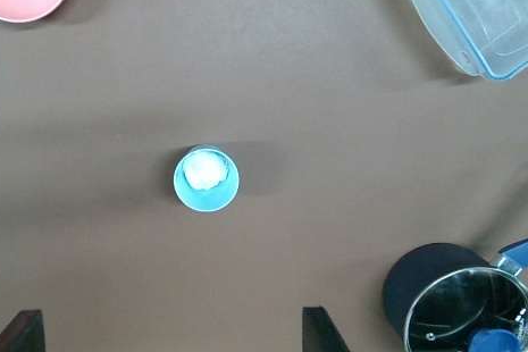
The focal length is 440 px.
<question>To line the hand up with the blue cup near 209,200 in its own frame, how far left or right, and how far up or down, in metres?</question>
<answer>0.021 metres to the right and 0.043 metres down</answer>
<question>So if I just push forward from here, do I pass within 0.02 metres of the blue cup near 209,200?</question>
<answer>nope</answer>
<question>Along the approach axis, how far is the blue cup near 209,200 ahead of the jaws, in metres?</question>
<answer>0.384 metres</answer>
